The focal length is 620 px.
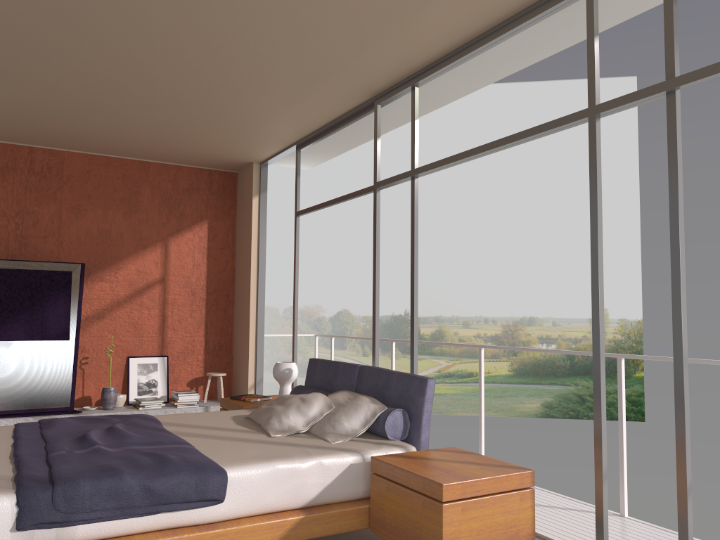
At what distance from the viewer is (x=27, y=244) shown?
22.3 ft

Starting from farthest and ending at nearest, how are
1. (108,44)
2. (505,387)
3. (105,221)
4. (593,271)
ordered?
1. (505,387)
2. (105,221)
3. (108,44)
4. (593,271)

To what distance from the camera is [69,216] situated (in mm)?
7018

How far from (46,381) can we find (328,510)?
14.4ft

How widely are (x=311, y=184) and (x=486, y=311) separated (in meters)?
8.51

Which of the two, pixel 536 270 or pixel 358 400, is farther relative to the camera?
pixel 536 270

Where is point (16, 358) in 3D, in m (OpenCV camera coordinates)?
(-3.46, 0.89, 6.28)

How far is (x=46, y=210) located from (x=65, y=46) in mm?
3070

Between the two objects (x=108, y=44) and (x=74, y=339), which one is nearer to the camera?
(x=108, y=44)

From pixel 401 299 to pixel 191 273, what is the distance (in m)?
16.9

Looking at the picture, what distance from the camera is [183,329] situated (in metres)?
7.58

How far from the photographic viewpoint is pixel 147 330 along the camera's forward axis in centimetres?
736

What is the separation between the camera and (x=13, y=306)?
632 cm

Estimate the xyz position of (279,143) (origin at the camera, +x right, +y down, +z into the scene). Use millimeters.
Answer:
(-868, -1361, 6723)

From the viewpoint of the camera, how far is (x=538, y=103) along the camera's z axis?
2376cm

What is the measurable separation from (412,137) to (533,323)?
1956 cm

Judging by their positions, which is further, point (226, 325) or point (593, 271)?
point (226, 325)

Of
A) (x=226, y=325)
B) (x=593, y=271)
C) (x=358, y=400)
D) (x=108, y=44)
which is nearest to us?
(x=593, y=271)

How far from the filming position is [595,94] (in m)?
3.28

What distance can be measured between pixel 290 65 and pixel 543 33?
5.93ft

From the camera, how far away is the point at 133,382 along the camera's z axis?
283 inches

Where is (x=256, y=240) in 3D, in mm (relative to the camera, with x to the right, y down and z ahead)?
(-1246, -351, 7494)

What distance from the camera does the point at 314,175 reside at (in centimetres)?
2505
